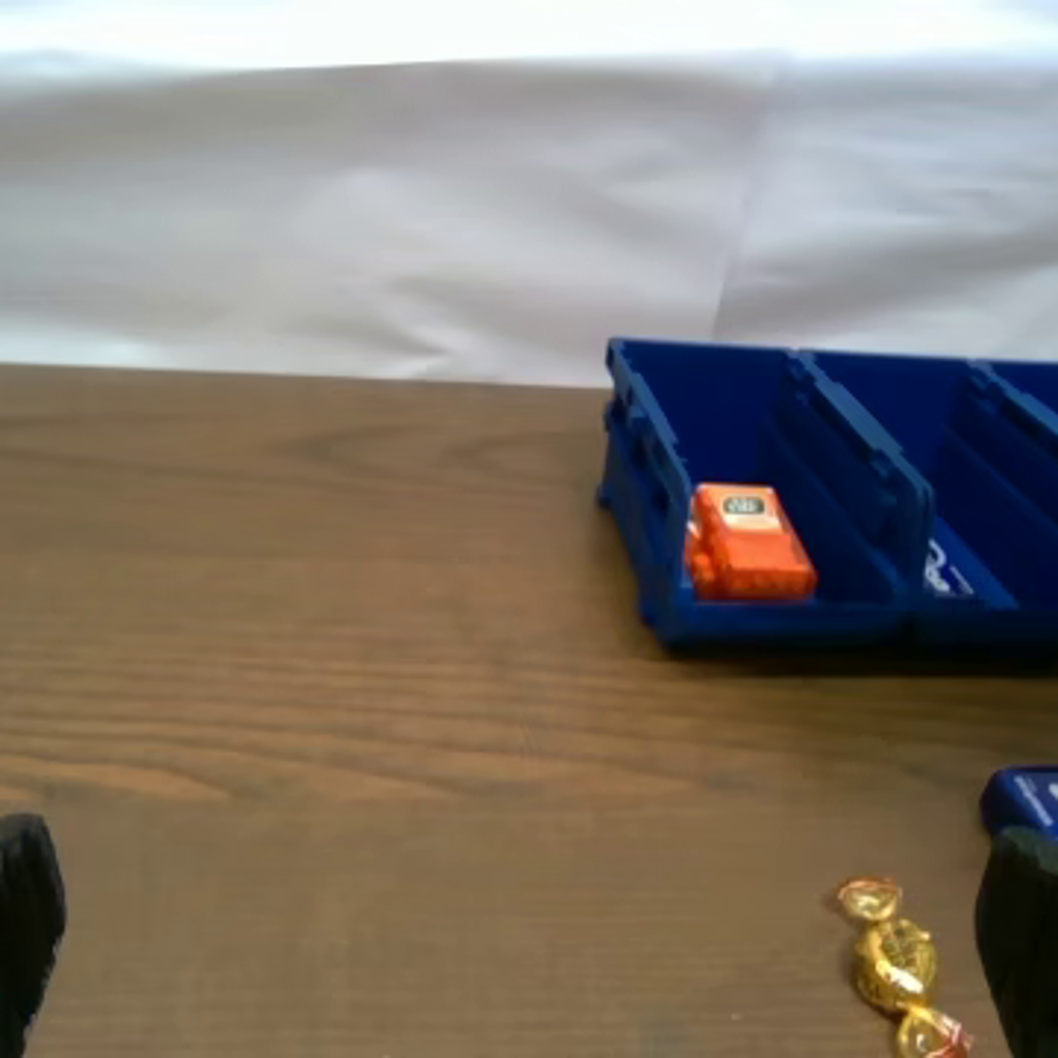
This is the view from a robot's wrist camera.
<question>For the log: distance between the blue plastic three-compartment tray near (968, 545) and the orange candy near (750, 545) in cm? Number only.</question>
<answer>16.6</answer>
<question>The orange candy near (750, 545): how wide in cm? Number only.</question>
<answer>4.0</answer>
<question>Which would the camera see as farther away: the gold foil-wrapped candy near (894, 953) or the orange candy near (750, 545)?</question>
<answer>orange candy</answer>
